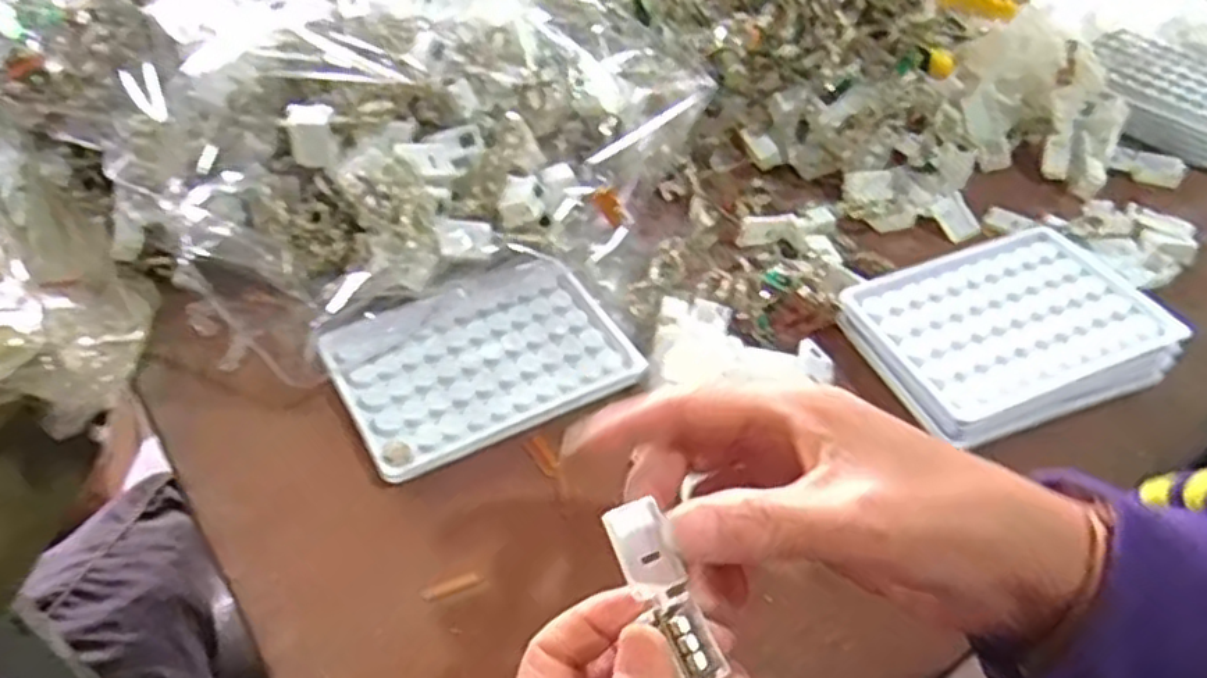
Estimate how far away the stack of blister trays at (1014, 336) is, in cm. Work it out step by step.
Opposite edges: (838, 316), (1192, 332)
Real size ≈ 17.3 cm
Size in the image = √((1192 - 838)² + (332 - 316)²) = 354 px
Focal length ≈ 880 px
Distance = focal length × real size / size in the image = 880 × 17.3 / 354 = 43.0 cm
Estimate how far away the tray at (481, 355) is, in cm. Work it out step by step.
Opposite edges: (350, 415), (602, 307)
Real size ≈ 13.1 cm
Size in the image = √((602 - 350)² + (415 - 307)²) = 274 px
Distance = focal length × real size / size in the image = 880 × 13.1 / 274 = 42.1 cm
